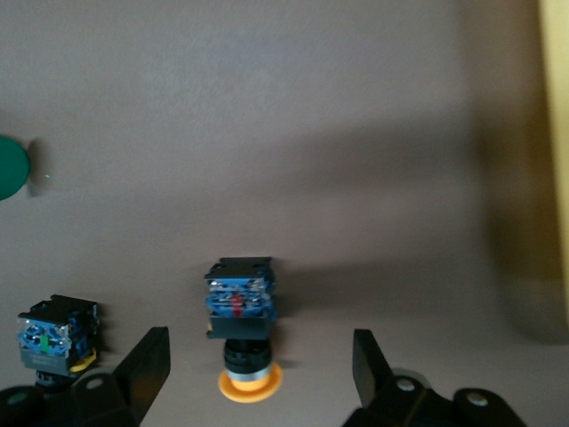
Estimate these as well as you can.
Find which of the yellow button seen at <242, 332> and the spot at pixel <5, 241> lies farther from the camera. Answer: spot at pixel <5, 241>
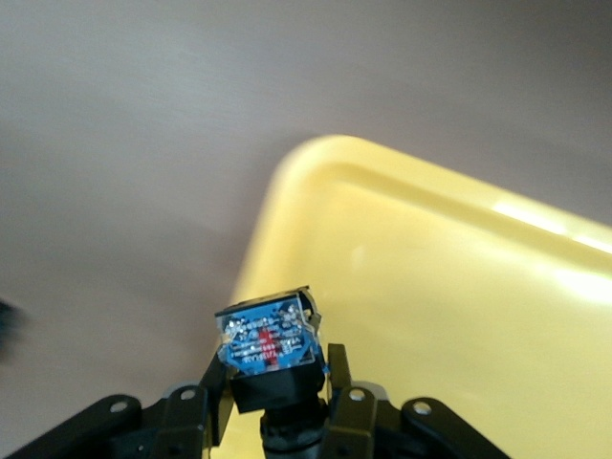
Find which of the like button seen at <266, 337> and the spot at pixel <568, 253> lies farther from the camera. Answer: spot at pixel <568, 253>
